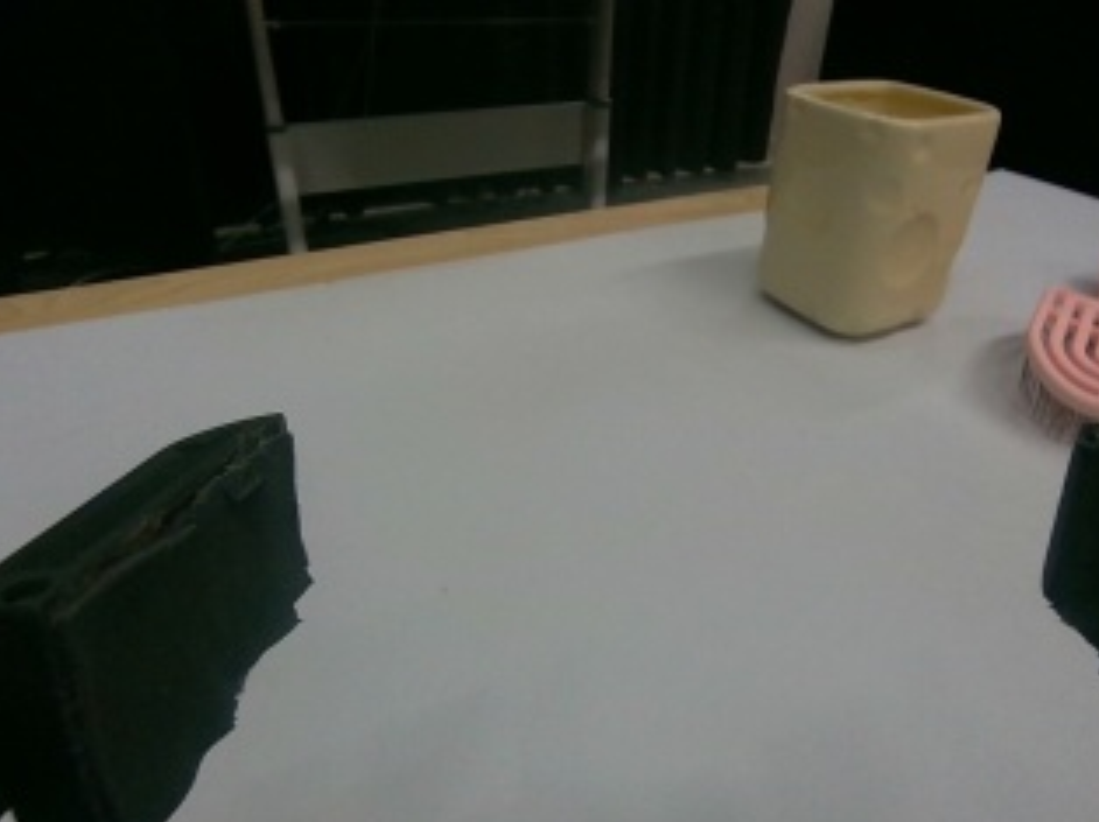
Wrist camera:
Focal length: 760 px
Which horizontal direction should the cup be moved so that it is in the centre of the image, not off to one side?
Left
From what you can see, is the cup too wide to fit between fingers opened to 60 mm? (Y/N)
Y
